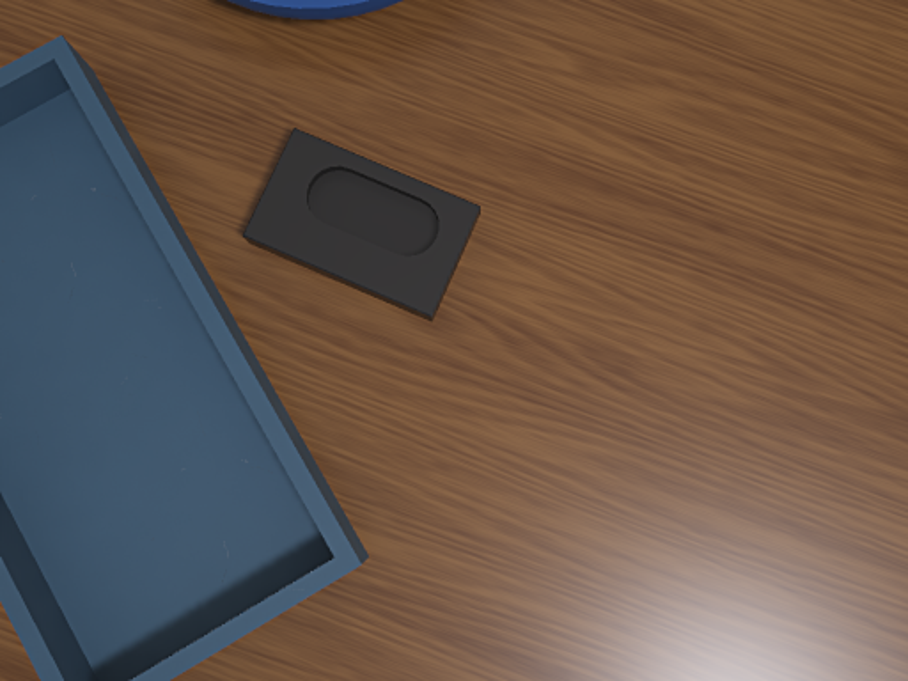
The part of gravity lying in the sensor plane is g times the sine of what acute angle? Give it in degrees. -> 8 degrees
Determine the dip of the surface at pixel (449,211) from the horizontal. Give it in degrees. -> 0 degrees
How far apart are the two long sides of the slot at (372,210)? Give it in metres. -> 0.02 meters
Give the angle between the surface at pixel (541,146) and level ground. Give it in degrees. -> 0 degrees
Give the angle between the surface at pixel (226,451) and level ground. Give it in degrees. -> 0 degrees
